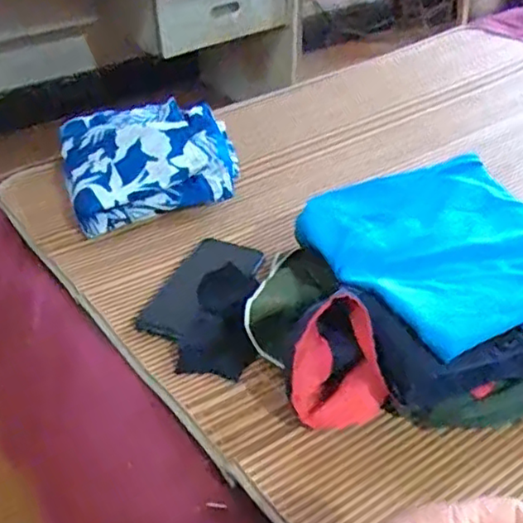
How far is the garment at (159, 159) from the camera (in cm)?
83.2
